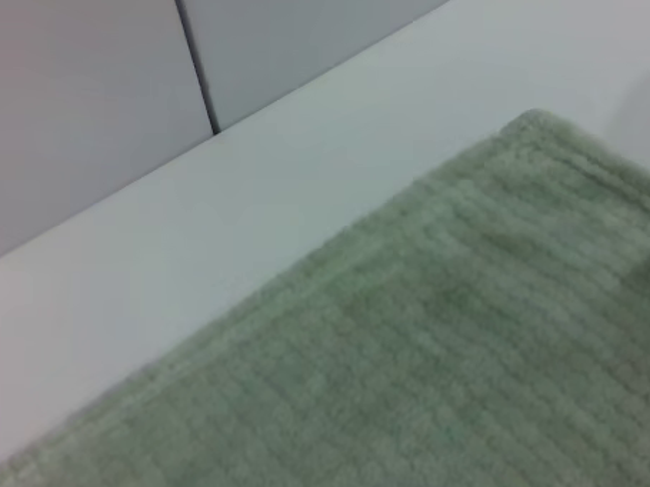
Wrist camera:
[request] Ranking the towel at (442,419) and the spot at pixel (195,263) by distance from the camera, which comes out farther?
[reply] spot at pixel (195,263)
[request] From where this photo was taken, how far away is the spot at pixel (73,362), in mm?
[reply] 364
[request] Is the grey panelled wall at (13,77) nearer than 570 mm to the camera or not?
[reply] yes
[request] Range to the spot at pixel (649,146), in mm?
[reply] 408
